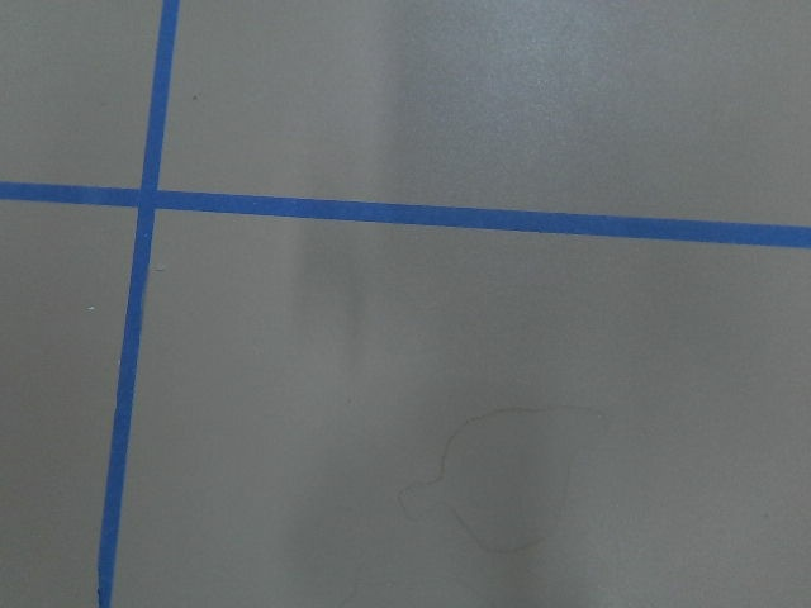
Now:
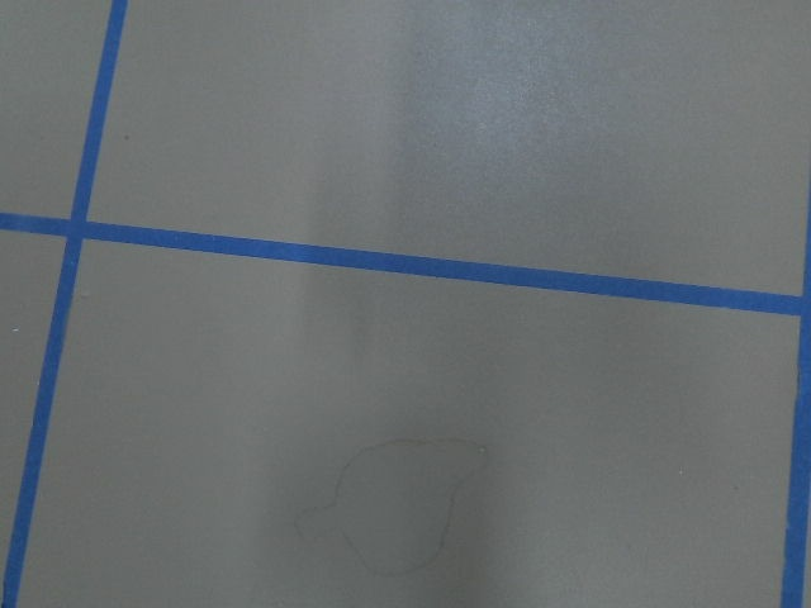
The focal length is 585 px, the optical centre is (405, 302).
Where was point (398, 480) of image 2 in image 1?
[508, 451]
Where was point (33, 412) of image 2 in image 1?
[116, 393]
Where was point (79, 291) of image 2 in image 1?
[155, 265]
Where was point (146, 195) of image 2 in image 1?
[219, 159]
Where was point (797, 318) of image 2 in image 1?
out of view
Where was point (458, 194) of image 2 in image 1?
[559, 139]
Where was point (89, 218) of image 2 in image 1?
[160, 187]
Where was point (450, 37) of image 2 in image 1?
out of view
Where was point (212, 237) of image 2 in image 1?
[292, 200]
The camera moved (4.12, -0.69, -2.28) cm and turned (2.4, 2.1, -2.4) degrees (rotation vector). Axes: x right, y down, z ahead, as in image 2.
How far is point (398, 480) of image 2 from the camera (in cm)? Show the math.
In image 1: (508, 451)
Lens distortion: small
With the camera's turn undone = (508, 451) rotated by (-2.4, -2.1, 2.4) degrees = (480, 480)
Parallax in x = 480 - 398 = 82 px
Pixels from centre = 480 - 405 = 75 px
Depth = (focal length * move right - pixels from centre * move ahead) / parallax = (585 * 4.12 - 75 * (-2.28)) / 82 = (2410.2 - (-171)) / 82 = 2581.2 / 82 = 31.5 cm
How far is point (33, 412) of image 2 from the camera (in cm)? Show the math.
In image 1: (116, 393)
Lens distortion: small
With the camera's turn undone = (116, 393) rotated by (-2.4, -2.1, 2.4) degrees = (82, 407)
Parallax in x = 82 - 33 = 49 px
Pixels from centre = 82 - 405 = -323 px
Depth = (focal length * move right - pixels from centre * move ahead) / parallax = (585 * 4.12 - (-323) * (-2.28)) / 49 = (2410.2 - 736.44) / 49 = 1673.76 / 49 = 34.2 cm
